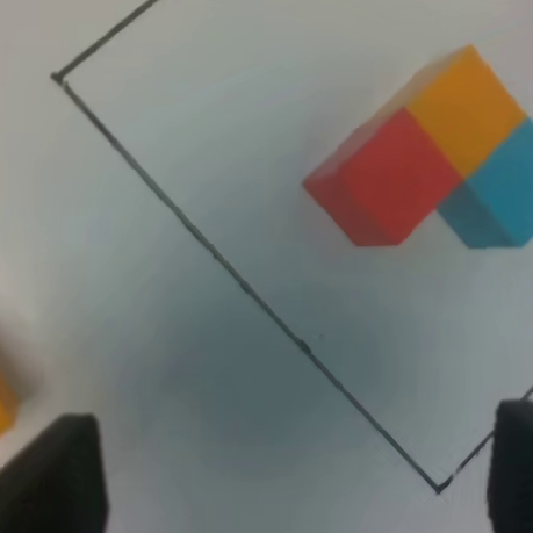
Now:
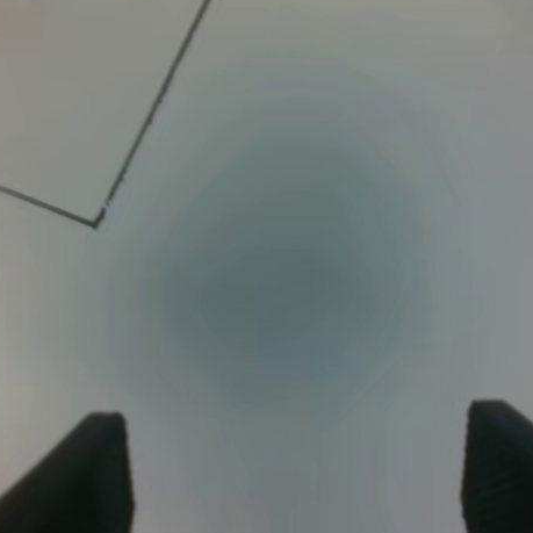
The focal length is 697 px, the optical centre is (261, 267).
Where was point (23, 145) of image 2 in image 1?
[414, 394]
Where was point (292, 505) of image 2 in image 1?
out of view
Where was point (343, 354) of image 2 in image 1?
out of view
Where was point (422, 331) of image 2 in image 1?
out of view
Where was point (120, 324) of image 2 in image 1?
out of view
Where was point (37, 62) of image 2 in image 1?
[455, 321]
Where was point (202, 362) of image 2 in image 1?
out of view
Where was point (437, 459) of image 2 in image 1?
out of view
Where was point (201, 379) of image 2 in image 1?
out of view
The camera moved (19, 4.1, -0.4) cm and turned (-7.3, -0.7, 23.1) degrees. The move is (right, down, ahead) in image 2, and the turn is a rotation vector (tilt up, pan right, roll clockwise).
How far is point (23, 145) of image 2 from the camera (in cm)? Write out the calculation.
Match in image 1: (414, 394)
Lens distortion: small
With the camera's turn undone = (414, 394) rotated by (7.3, 0.7, -23.1) degrees = (441, 235)
Shift in x = 441 − 23 = 418 px
Pixels from centre = 441 − 261 = 180 px
Depth = (focal length × move right − pixels from centre × move ahead) / shift = (697 × 19 − 180 × (-0.4)) / 418 = (13243 − (-72)) / 418 = 13315 / 418 = 31.9 cm
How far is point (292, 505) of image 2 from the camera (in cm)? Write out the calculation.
Match in image 1: out of view, so can't triangulate
Depth ≈ 35.6 cm
